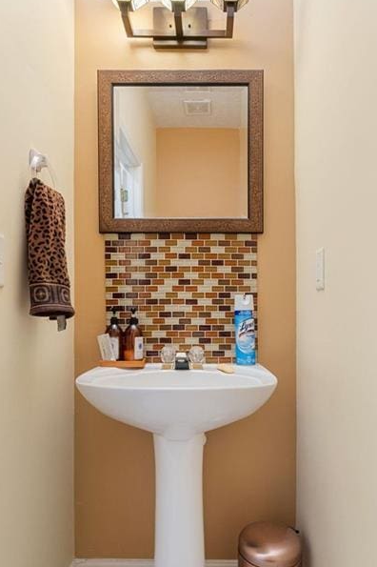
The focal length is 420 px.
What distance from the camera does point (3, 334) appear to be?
39.3 inches

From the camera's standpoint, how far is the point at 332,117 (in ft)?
3.70

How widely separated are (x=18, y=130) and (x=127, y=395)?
75cm

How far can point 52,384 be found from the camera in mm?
1332

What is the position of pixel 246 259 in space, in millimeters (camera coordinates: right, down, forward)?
(211, -86, 1558)

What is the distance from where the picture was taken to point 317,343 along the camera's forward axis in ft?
4.19

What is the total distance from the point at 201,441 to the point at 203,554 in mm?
329

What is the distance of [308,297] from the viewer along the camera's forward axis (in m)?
1.37

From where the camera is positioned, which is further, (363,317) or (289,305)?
(289,305)

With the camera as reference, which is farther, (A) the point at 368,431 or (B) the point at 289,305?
(B) the point at 289,305

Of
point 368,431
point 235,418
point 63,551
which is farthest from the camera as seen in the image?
point 63,551

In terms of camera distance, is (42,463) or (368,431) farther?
(42,463)

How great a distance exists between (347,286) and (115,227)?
870mm

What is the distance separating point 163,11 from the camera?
5.10 ft

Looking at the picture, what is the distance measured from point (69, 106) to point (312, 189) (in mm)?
910

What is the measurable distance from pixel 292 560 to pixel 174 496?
38cm

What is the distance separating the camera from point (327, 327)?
3.83ft

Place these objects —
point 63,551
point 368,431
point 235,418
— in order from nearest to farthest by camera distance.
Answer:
point 368,431, point 235,418, point 63,551

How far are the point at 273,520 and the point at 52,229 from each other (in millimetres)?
1263

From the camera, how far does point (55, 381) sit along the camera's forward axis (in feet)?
4.46

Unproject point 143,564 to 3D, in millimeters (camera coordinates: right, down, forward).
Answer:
(-165, 1021, 1511)

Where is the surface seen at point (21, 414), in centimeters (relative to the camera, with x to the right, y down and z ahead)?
(-44, 34, 109)

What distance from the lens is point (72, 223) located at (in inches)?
61.1
